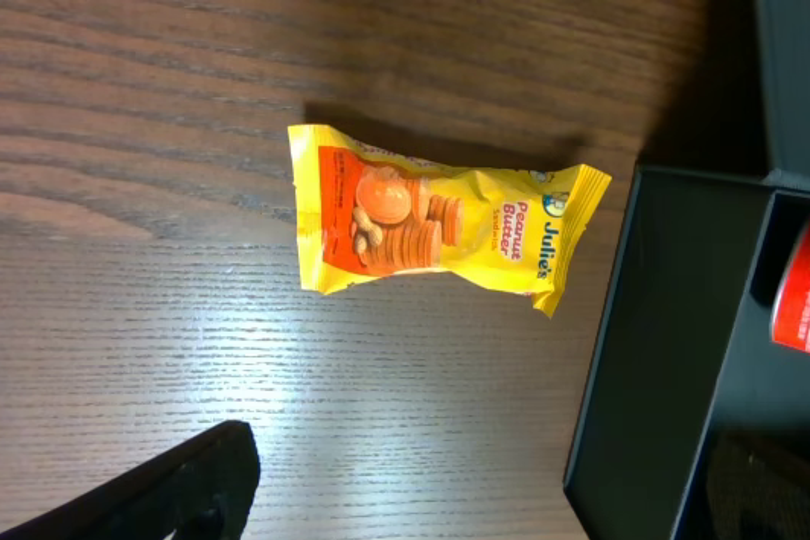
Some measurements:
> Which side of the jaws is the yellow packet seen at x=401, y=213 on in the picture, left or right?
Left.
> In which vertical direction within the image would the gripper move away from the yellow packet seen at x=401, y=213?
Down.
